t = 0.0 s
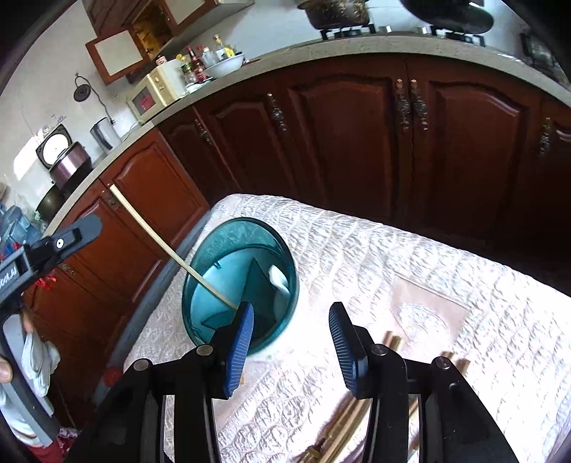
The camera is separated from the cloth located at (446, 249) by 20.2 centimeters.
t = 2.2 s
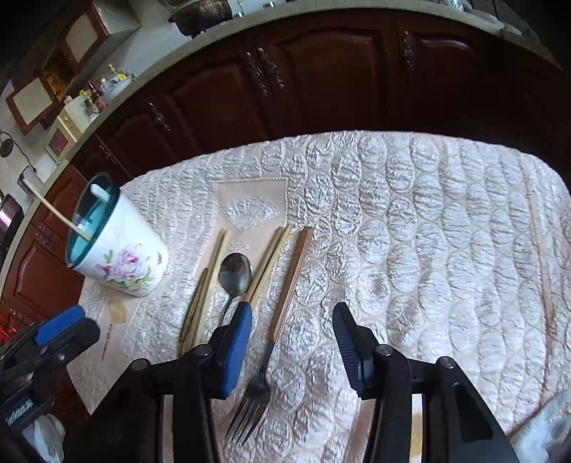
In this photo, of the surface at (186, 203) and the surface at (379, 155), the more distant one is the surface at (186, 203).
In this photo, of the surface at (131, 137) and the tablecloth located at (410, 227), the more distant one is the surface at (131, 137).
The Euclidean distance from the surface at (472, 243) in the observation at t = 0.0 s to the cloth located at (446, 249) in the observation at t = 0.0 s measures 65.5 centimeters.
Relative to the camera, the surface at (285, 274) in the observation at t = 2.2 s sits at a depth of 20.2 centimeters.
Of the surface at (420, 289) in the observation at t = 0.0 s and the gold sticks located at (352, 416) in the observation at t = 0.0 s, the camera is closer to the gold sticks located at (352, 416) in the observation at t = 0.0 s.
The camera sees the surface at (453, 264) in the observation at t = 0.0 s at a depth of 19.0 centimeters.
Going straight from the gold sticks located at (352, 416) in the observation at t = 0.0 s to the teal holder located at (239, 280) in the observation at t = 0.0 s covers 19.4 centimeters.
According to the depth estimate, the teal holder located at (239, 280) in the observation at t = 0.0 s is 23.2 centimeters from the camera.
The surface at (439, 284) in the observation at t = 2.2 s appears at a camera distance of 15.2 centimeters.
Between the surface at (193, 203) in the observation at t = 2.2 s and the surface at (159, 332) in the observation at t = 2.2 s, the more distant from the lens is the surface at (193, 203) in the observation at t = 2.2 s.
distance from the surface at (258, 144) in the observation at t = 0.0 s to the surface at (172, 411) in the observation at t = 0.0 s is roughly 85.0 centimeters
